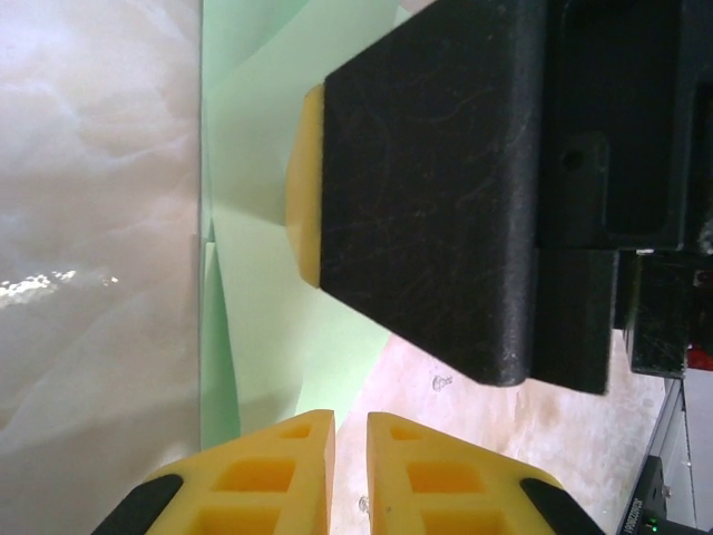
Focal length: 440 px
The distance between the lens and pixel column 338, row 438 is 13.2 cm.
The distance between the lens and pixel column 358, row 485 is 13.7 cm.
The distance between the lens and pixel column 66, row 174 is 8.5 cm.
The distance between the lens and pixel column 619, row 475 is 35.5 cm.
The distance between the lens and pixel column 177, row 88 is 10.1 cm.
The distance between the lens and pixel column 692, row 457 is 58.5 cm.
